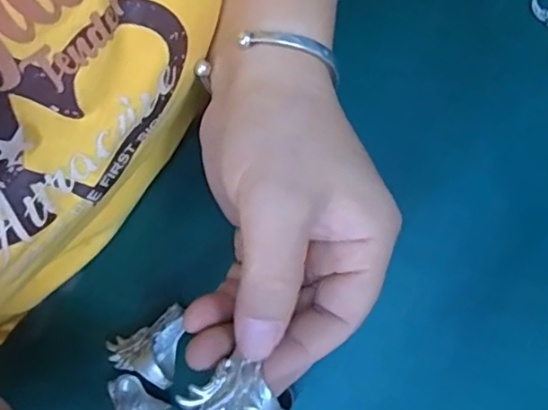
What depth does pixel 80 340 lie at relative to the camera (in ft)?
0.949

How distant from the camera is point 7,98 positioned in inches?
7.26

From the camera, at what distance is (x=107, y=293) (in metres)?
0.297

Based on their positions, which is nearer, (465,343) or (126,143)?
(126,143)

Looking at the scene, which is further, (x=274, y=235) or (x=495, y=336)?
(x=495, y=336)

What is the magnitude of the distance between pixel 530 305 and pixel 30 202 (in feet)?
0.774

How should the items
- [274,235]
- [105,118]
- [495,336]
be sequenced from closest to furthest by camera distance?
[274,235]
[105,118]
[495,336]

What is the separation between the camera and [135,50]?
0.194m

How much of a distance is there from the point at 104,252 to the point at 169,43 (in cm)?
14.1

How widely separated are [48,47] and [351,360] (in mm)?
200

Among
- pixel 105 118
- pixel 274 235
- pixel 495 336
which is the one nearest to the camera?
pixel 274 235

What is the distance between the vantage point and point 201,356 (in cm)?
19.9

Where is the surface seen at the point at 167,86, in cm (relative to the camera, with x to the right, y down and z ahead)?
(-4.0, -4.5, 21.3)

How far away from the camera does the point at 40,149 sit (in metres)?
0.202

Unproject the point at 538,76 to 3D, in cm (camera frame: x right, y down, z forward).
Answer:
(14.8, -7.2, 29.1)

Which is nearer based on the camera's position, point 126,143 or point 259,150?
point 259,150

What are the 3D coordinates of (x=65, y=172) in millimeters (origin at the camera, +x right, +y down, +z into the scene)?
(-76, -12, 212)

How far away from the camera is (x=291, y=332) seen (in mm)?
198

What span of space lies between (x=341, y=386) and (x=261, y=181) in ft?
0.497

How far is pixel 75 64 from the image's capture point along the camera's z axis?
18.3cm

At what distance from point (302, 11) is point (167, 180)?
13.2 cm

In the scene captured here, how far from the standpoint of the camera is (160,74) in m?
0.205

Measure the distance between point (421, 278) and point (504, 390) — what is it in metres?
0.070
